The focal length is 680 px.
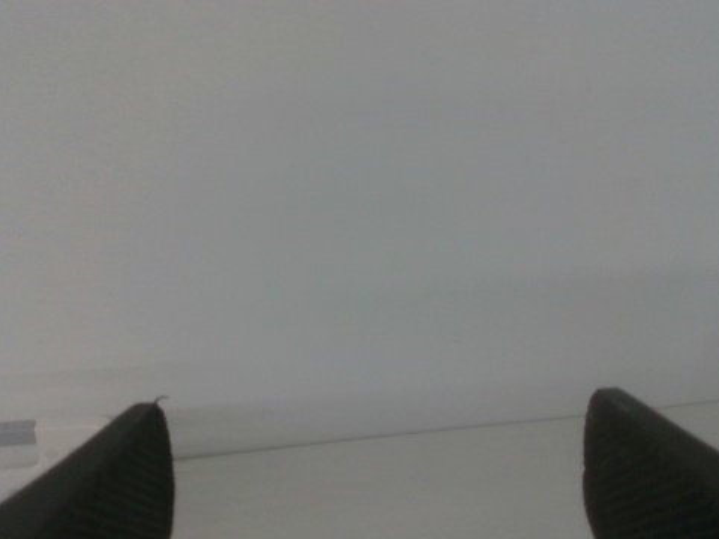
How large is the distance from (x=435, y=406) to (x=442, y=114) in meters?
0.302

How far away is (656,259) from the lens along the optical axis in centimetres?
63.1

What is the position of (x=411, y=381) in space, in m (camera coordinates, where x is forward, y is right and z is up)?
(0.657, 0.050, -0.109)

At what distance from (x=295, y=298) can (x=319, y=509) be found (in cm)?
19.1

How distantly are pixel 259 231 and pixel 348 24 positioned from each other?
6.80 inches

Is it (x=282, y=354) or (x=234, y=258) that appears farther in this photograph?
(x=282, y=354)

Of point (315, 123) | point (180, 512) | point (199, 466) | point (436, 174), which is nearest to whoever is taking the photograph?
point (315, 123)

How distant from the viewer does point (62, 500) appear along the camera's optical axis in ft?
0.272

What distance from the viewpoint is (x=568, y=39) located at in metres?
0.510

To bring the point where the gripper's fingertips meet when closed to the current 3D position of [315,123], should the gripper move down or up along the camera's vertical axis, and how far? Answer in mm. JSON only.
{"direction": "up", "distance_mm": 139}

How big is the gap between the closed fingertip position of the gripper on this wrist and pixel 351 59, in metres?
0.411

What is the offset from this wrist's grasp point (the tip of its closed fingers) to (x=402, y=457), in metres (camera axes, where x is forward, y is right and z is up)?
(0.543, 0.037, -0.155)

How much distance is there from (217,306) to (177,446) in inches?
6.48

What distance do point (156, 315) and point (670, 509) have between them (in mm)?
522

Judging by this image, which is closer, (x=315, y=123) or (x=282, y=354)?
(x=315, y=123)

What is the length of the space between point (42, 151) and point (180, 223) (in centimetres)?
10.7

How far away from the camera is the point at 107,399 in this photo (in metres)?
0.603

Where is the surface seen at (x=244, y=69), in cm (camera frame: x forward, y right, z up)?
(47.9, -8.0, 14.1)

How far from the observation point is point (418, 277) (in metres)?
0.595

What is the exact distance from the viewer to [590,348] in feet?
2.210

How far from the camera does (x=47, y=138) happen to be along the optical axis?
481 millimetres

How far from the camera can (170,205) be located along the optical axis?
0.522 meters

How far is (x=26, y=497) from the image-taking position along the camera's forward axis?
8.5 cm

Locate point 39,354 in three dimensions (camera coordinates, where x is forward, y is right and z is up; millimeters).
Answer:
(567, -265, -70)

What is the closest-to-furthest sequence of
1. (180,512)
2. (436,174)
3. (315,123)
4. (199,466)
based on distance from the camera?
(315,123) < (436,174) < (180,512) < (199,466)

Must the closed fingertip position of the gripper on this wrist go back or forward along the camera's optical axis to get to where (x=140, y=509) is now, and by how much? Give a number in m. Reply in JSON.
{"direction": "back", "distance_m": 0.018}
